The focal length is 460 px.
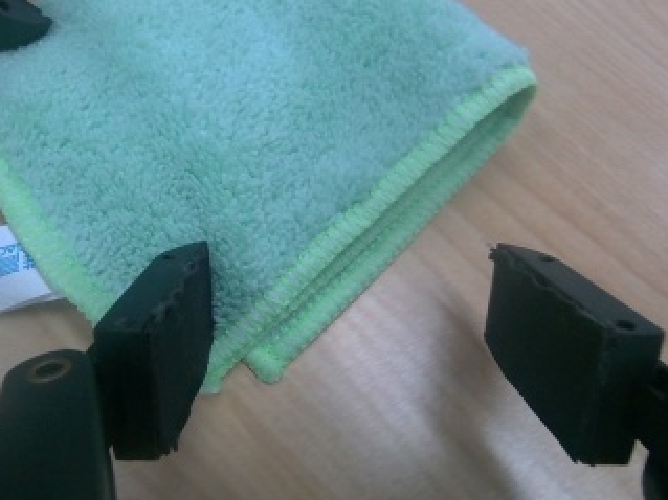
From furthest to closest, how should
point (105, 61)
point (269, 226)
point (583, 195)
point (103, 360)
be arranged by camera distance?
point (583, 195) → point (105, 61) → point (269, 226) → point (103, 360)

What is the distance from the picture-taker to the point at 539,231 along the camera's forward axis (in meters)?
0.13

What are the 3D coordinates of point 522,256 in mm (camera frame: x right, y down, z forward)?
(35, 1, 86)

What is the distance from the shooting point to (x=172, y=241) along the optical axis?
9.4cm

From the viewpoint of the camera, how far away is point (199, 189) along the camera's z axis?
97mm

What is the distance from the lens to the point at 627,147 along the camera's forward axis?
0.14m

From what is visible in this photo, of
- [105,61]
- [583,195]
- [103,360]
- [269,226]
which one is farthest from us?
[583,195]

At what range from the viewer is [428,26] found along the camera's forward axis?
0.330ft

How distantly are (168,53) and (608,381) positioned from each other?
0.375ft

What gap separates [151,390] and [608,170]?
0.451ft

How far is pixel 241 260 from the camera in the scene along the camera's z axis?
3.62 inches

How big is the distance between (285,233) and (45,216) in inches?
2.12

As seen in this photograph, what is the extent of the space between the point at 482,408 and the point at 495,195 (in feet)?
0.19

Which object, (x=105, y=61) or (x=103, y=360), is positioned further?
(x=105, y=61)

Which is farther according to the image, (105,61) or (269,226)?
(105,61)

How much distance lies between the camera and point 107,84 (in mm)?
110

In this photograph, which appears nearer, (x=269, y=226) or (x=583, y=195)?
(x=269, y=226)

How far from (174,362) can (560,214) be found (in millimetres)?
110

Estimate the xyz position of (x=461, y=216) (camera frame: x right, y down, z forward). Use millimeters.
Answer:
(35, -9, 127)

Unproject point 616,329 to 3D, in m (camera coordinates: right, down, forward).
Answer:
(0.039, 0.011, 0.064)

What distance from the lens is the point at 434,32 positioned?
0.10 m

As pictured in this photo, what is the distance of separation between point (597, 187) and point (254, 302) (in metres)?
0.11

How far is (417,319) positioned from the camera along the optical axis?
0.373ft
